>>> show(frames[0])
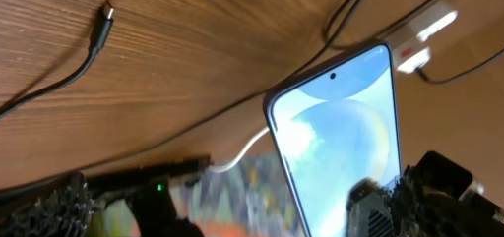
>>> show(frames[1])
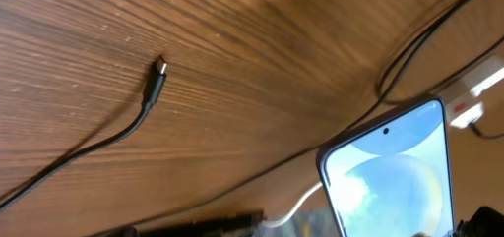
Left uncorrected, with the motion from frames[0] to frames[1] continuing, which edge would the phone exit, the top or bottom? bottom
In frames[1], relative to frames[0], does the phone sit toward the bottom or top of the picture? bottom
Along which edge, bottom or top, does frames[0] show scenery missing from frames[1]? bottom
